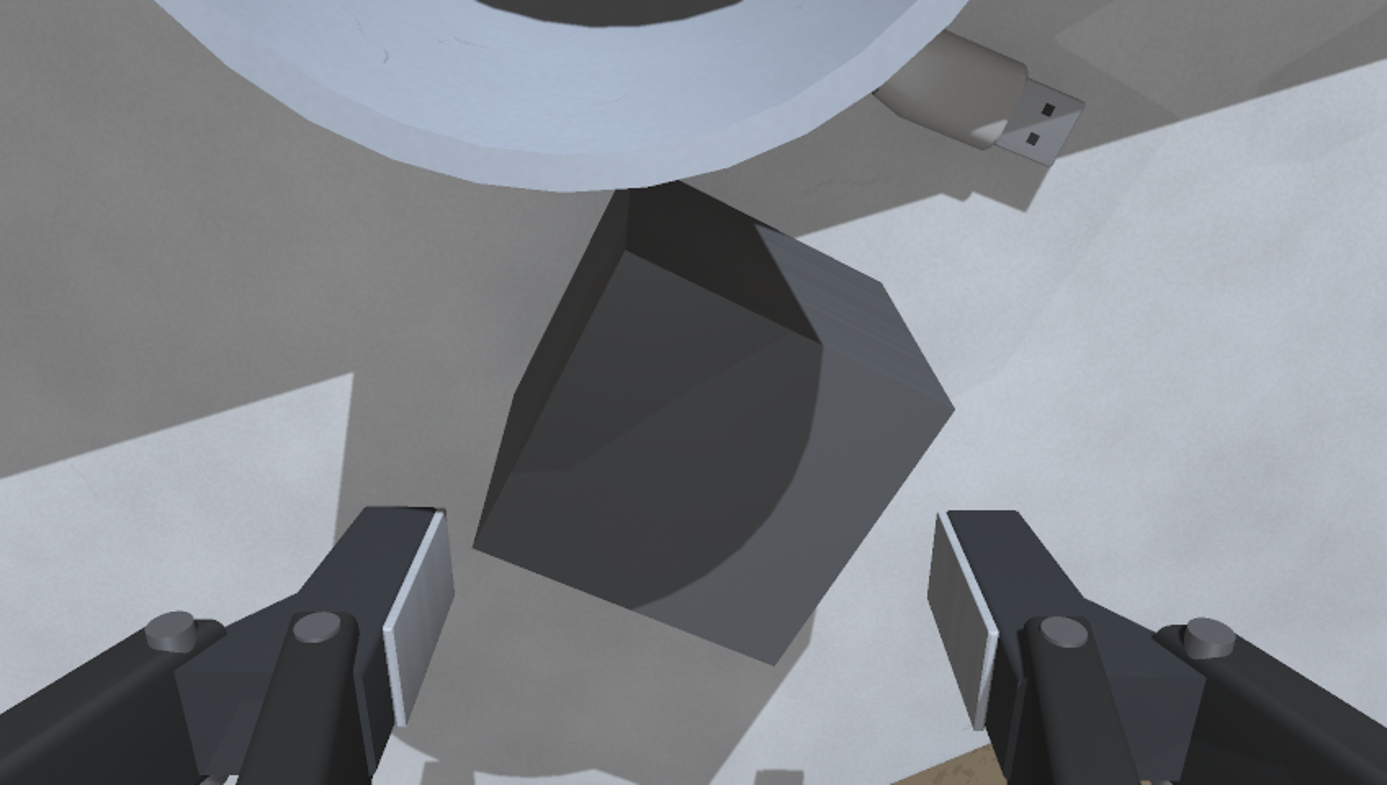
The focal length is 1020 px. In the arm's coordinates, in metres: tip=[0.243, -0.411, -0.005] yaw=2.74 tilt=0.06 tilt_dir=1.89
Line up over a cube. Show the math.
Cube: pixel (709, 422)
Spot straight below the gripper: (687, 484)
Gap right in the picture ≈ 0.003 m
Gap up in the picture ≈ 0.010 m
Picture right, in the arm's axes = (cos(yaw), sin(yaw)) = (cos(2.74), sin(2.74)) = (-0.920, 0.391)
Picture up, in the arm's axes = (-sin(yaw), cos(yaw)) = (-0.391, -0.920)
Move = gap right × picture right + gap up × picture up = 0.003 × (-0.920, 0.391) + 0.010 × (-0.391, -0.920) = (-0.007, -0.008) m
New position = tip + move = (0.243, -0.411) + (-0.007, -0.008) = (0.236, -0.419) m
Distance to move = √((-0.007)² + (-0.008)²) = 0.011 m
Lined up before moving (within 0.02 m)? 0.011 < 0.02, so yes
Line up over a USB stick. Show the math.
USB stick: pixel (980, 98)
Spot straight below the gripper: (687, 484)
Gap right in the picture ≈ 0.050 m
Gap up in the picture ≈ 0.047 m
Picture right, in the arm's axes = (cos(yaw), sin(yaw)) = (cos(2.74), sin(2.74)) = (-0.920, 0.391)
Picture up, in the arm's axes = (-sin(yaw), cos(yaw)) = (-0.391, -0.920)
Move = gap right × picture right + gap up × picture up = 0.050 × (-0.920, 0.391) + 0.047 × (-0.391, -0.920) = (-0.064, -0.024) m
New position = tip + move = (0.243, -0.411) + (-0.064, -0.024) = (0.179, -0.435) m
Distance to move = √((-0.064)² + (-0.024)²) = 0.068 m
Lined up before moving (within 0.02 m)? 0.068 ≥ 0.02, so no
